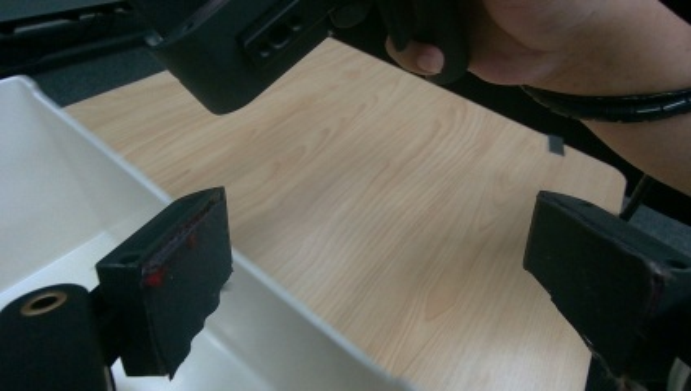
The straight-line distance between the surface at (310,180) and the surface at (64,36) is 196 centimeters.
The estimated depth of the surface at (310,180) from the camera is 39 centimeters.
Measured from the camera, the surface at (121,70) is 154 centimeters away.
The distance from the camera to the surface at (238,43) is 9 centimeters.
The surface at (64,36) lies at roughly 166 centimeters from the camera.
